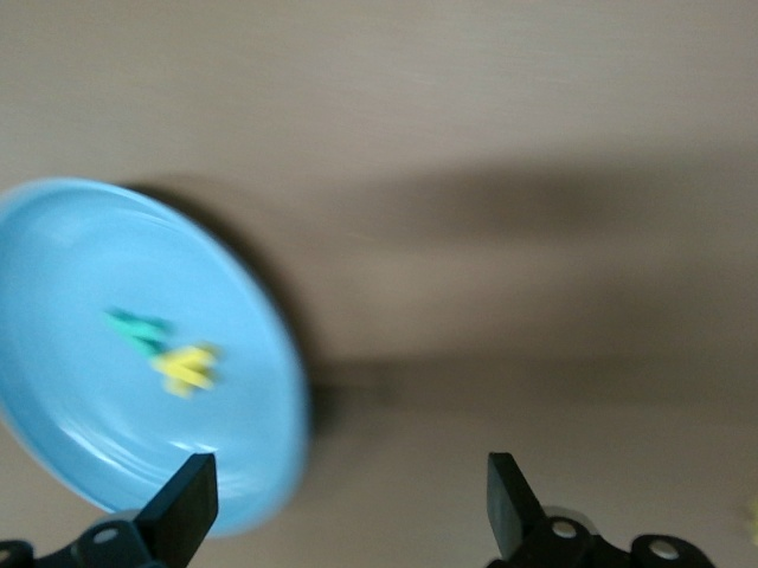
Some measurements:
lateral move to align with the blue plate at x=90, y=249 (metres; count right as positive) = -0.137
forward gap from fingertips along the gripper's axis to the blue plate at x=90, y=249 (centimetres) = 7.3
